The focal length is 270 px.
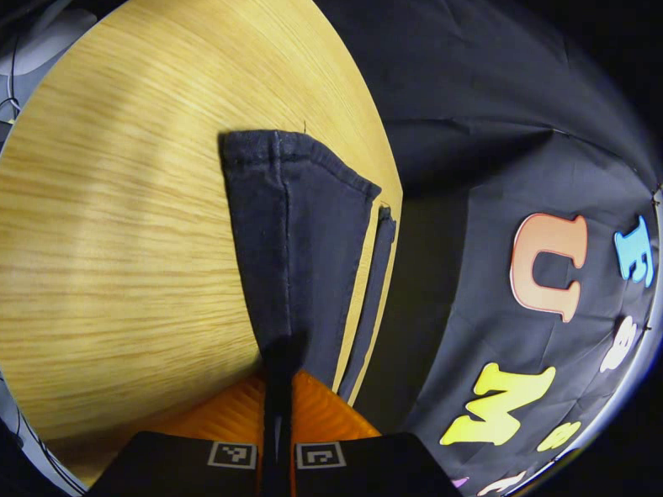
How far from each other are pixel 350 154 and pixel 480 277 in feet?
1.85

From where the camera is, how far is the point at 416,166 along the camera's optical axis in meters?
0.72

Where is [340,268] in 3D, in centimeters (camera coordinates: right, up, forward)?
(0.7, -1.7, 19.8)

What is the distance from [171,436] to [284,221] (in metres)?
0.10

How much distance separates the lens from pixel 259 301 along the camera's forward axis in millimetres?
113

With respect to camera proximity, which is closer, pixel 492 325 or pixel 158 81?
pixel 158 81

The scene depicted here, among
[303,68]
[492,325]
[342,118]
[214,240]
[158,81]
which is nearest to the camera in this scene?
[158,81]

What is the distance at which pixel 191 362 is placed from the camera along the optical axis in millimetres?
79

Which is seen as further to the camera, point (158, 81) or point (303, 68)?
point (303, 68)

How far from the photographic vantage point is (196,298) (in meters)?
0.08

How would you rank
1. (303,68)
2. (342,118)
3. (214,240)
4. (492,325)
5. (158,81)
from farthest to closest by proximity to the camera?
1. (492,325)
2. (342,118)
3. (303,68)
4. (214,240)
5. (158,81)

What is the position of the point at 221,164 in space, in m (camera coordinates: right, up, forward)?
(-0.037, 0.034, 0.083)

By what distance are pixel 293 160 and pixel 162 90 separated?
64 mm

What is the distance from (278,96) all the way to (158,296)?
110 mm

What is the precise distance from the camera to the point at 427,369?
63.6 cm

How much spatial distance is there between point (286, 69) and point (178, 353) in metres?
0.15

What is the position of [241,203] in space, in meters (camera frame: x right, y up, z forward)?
(-0.032, 0.019, 0.094)

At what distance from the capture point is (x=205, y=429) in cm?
6.6

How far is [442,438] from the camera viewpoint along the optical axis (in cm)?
58.0

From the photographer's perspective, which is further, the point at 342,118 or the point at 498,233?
the point at 498,233

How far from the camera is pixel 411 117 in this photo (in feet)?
2.14

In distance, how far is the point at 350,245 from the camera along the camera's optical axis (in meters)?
0.21

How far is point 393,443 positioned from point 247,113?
141 millimetres
